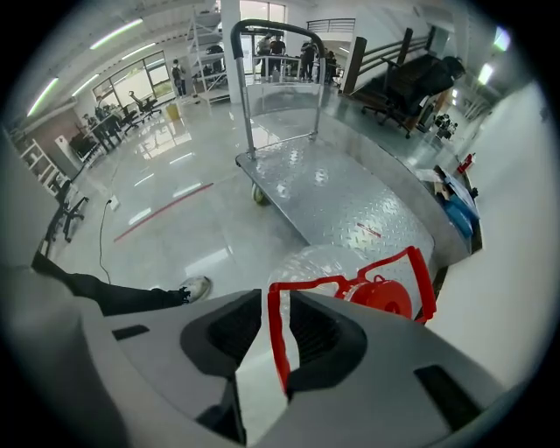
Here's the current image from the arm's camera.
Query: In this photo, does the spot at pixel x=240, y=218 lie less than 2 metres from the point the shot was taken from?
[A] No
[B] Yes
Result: [B] Yes
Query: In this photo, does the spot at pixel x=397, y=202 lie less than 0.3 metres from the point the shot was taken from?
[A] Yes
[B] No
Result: [B] No
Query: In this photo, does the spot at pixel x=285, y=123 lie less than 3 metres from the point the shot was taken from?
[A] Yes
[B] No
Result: [A] Yes
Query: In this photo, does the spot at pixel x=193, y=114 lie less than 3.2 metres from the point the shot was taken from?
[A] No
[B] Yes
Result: [B] Yes
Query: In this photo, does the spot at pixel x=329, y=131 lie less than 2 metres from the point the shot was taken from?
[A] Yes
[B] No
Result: [A] Yes
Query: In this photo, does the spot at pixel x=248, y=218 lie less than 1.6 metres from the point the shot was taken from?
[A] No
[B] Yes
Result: [B] Yes
